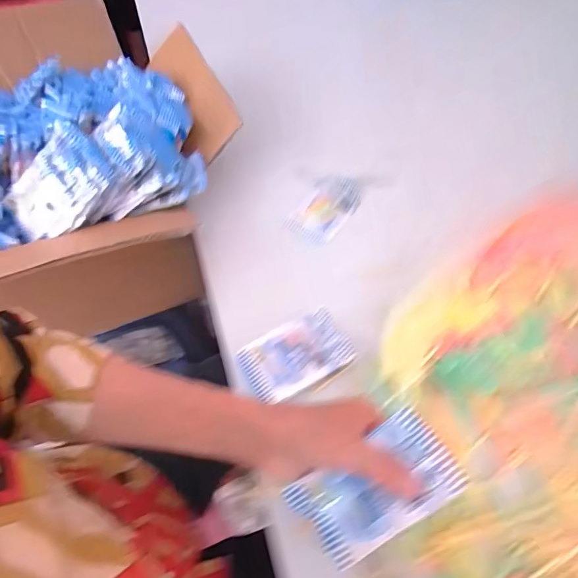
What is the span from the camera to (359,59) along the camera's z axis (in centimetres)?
124.8

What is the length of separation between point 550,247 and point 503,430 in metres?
0.223

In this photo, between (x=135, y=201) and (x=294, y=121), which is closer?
(x=135, y=201)

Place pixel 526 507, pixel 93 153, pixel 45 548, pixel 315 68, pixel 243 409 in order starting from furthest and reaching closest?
pixel 315 68
pixel 93 153
pixel 526 507
pixel 243 409
pixel 45 548

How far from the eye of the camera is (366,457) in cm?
29.4

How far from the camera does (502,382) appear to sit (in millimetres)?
417

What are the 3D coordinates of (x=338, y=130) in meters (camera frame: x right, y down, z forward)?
(0.166, -0.530, 1.377)

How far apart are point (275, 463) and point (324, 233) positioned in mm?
324

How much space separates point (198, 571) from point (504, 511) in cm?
30.9

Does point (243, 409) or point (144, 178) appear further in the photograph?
point (144, 178)

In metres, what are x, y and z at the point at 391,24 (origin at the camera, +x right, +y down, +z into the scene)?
(0.276, -0.715, 1.113)

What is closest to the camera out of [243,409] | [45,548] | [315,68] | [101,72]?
[45,548]

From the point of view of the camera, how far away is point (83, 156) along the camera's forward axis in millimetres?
471

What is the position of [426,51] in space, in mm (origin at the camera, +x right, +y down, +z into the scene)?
(394, -679, 1178)

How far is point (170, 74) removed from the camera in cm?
57.7

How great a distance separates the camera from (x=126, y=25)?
134.3 cm

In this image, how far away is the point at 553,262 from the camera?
473 millimetres

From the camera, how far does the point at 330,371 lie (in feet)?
1.442

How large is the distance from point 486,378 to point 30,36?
86.4 centimetres

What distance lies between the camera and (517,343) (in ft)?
1.393

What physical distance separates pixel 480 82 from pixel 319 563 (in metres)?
1.379
